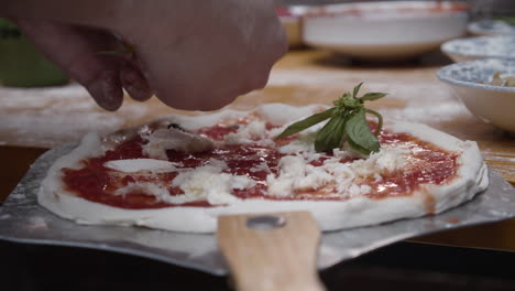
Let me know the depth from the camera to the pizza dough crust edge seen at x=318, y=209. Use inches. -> 21.8 inches.
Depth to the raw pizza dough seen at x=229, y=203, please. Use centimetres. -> About 56.9 centimetres from the camera.
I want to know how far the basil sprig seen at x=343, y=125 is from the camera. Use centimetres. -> Depth: 66.9 centimetres.
